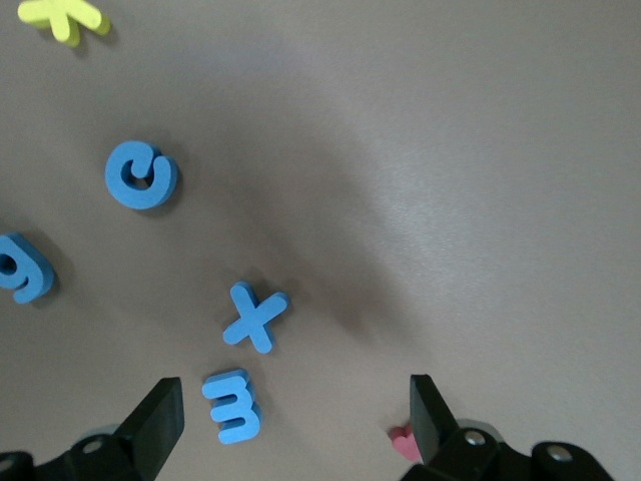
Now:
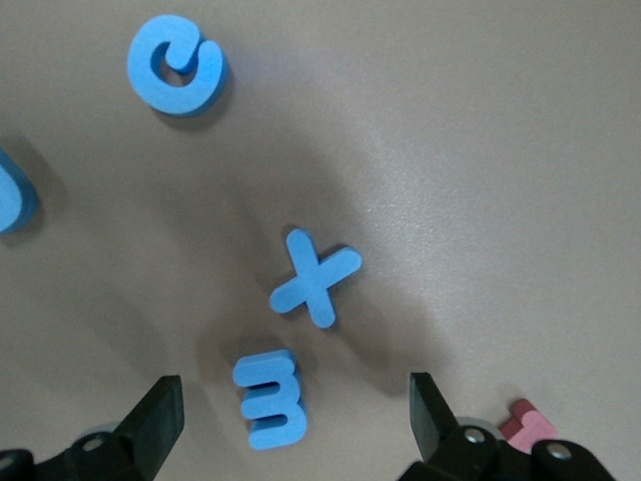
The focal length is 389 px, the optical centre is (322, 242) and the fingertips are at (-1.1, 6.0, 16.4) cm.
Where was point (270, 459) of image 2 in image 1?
[236, 450]
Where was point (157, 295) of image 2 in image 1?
[143, 336]
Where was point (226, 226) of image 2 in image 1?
[189, 284]
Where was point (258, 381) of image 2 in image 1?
[221, 394]
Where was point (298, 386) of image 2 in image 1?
[251, 396]
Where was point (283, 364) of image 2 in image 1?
[238, 381]
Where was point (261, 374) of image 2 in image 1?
[223, 389]
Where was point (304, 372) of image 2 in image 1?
[256, 385]
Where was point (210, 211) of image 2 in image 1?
[176, 274]
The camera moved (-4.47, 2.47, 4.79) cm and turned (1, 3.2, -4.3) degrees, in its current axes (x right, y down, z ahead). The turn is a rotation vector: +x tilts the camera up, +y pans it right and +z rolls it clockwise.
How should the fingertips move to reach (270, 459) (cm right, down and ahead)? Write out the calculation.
Same point in image 1: (236, 450)
Lens distortion: small
With the camera's turn undone = (236, 450) rotated by (-1, -3.2, 4.3) degrees = (196, 454)
Shift in x = 196 - 270 = -74 px
Pixels from centre = 196 - 322 = -126 px
Depth = (focal length * move right - pixels from centre * move ahead) / shift = (389 * (-4.47) - (-126) * 4.79) / (-74) = (-1738.83 - (-603.54)) / (-74) = -1135.29 / (-74) = 15.3 cm
Right of the camera = (x - centre x) * depth / focal length = (270 - 322) * 15.3 / 389 = -2.0 cm
Down from the camera = (y - centre y) * depth / focal length = (459 - 242) * 15.3 / 389 = 8.5 cm
Offset = (right, down, depth) - fingertips = (-2.0, 8.5, 15.3) - (-1.1, 6.0, 16.4) = (-0.9, 2.5, -1.1) cm
Is that point where the fingertips would close? no
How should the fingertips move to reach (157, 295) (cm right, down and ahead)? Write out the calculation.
Same point in image 1: (143, 336)
Lens distortion: small
With the camera's turn undone = (143, 336) rotated by (-1, -3.2, 4.3) degrees = (108, 331)
Shift in x = 108 - 157 = -49 px
Pixels from centre = 108 - 322 = -214 px
Depth = (focal length * move right - pixels from centre * move ahead) / shift = (389 * (-4.47) - (-214) * 4.79) / (-49) = (-1738.83 - (-1025.06)) / (-49) = -713.77 / (-49) = 14.6 cm
Right of the camera = (x - centre x) * depth / focal length = (157 - 322) * 14.6 / 389 = -6.2 cm
Down from the camera = (y - centre y) * depth / focal length = (295 - 242) * 14.6 / 389 = 2.0 cm
Offset = (right, down, depth) - fingertips = (-6.2, 2.0, 14.6) - (-1.1, 6.0, 16.4) = (-5.1, -4.0, -1.8) cm
Is that point where the fingertips would close? no
